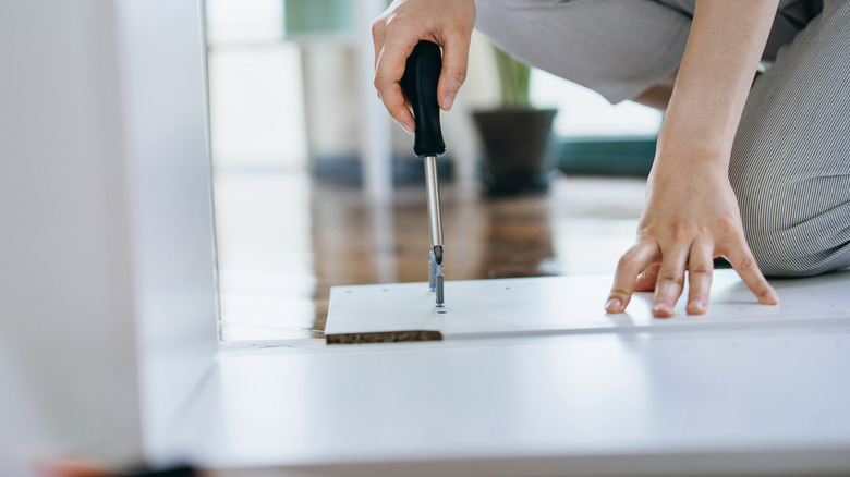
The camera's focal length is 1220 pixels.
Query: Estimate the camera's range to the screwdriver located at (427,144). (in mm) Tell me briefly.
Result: It's 862 mm away.
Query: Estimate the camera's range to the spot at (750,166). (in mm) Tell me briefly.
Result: It's 1040 mm away.
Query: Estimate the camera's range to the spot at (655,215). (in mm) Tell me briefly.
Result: It's 888 mm away.
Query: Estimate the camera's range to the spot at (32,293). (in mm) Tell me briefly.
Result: It's 608 mm away.
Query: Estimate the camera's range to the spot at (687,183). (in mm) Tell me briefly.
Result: It's 885 mm away.
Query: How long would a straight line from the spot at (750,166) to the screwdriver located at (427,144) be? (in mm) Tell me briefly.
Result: 329 mm
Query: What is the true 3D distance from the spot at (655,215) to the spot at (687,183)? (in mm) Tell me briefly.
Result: My estimate is 32 mm.
